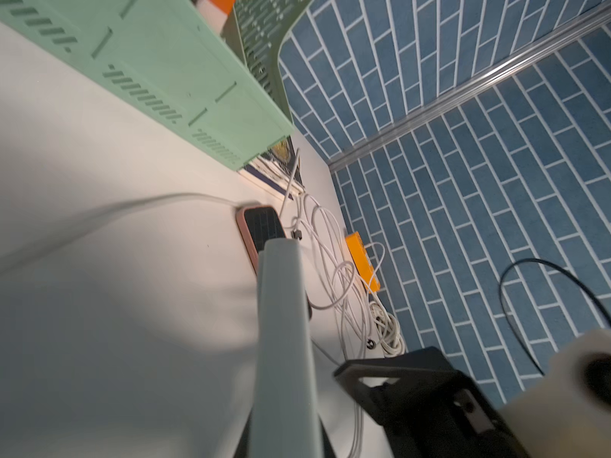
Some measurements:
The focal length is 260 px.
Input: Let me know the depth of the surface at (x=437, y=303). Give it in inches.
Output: 25.8 inches.
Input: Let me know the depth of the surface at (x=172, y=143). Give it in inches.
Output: 9.0 inches.
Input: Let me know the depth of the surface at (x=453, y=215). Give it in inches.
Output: 26.6 inches.
